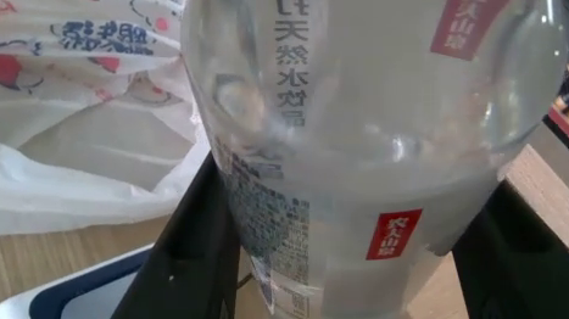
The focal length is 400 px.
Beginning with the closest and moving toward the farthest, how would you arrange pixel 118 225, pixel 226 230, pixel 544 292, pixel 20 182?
pixel 544 292
pixel 226 230
pixel 20 182
pixel 118 225

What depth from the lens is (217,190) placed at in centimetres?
10.1

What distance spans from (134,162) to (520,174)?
343 millimetres

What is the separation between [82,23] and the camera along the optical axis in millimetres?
400

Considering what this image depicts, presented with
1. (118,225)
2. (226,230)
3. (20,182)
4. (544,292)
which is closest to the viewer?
(544,292)

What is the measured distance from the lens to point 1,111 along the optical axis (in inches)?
13.86

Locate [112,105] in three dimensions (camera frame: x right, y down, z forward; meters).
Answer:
(-0.178, -0.057, 0.420)

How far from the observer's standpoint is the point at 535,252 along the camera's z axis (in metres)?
0.078

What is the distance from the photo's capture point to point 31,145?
35.6 centimetres

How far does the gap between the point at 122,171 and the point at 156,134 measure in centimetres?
5.7

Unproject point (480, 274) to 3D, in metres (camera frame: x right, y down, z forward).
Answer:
(0.044, 0.026, 0.087)

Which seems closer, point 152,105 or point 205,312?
point 205,312

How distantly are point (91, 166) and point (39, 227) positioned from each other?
9.5cm

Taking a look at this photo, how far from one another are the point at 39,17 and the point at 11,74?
5.8 centimetres

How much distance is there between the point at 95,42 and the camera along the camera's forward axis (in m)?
0.409

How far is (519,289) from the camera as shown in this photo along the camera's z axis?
0.071 m

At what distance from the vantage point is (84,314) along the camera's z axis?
0.812 feet

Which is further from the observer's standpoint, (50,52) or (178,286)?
(50,52)

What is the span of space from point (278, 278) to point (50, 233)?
11.28 inches

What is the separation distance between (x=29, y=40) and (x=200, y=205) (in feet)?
1.193

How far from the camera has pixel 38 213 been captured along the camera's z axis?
0.900 ft

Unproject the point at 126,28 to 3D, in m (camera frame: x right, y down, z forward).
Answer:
(-0.167, -0.139, 0.425)

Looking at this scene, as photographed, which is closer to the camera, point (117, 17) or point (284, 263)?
point (284, 263)
